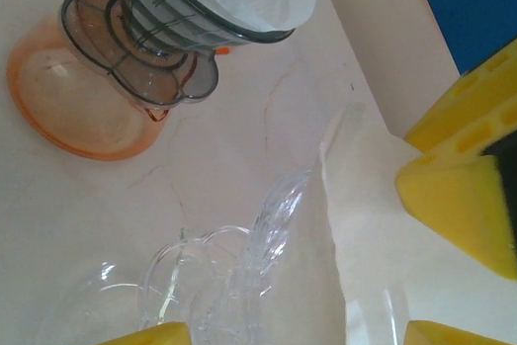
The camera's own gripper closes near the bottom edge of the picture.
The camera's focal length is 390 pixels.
In 3D, how far are the fingertips from the orange-based dripper?
A. 7.4 cm B. 13.8 cm C. 4.0 cm D. 25.7 cm
D. 25.7 cm
